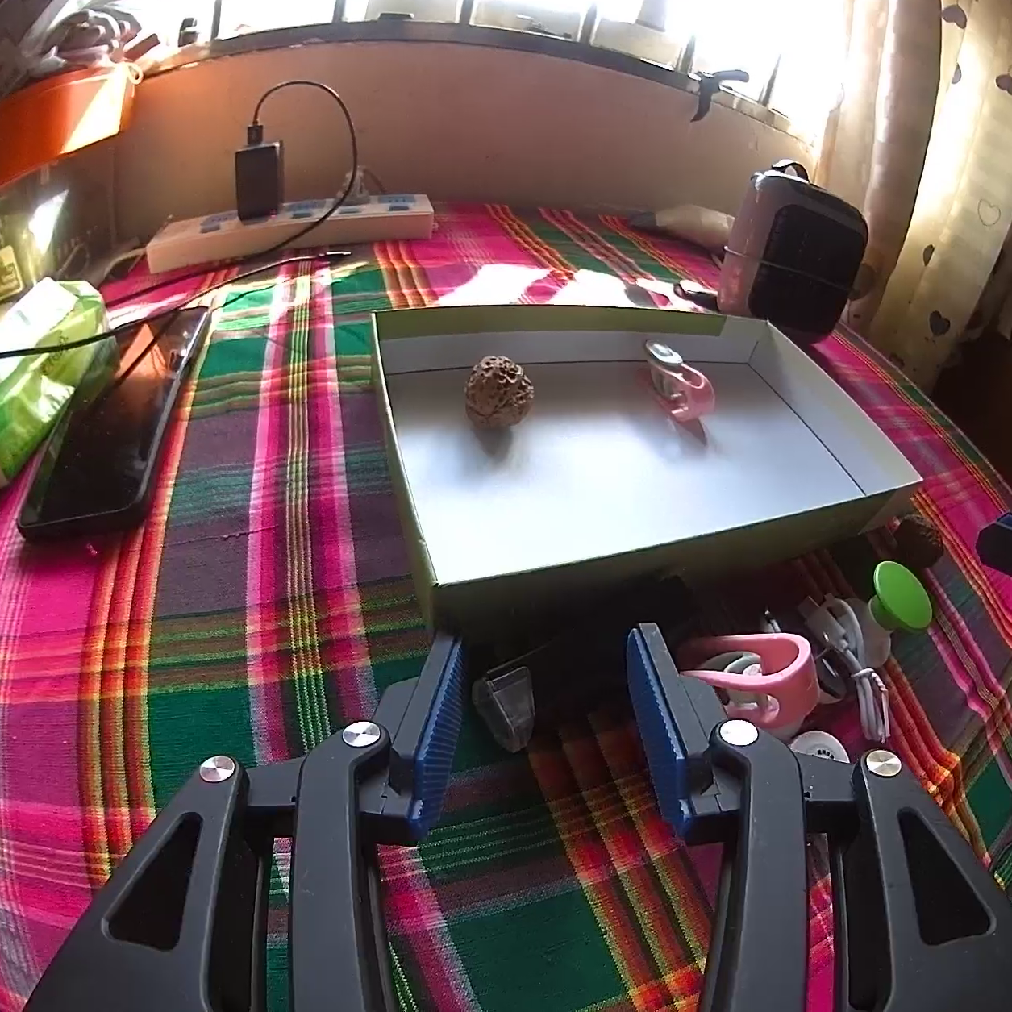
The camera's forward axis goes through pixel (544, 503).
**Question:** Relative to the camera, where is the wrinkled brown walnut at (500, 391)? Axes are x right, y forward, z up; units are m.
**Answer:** (-0.019, 0.197, 0.049)

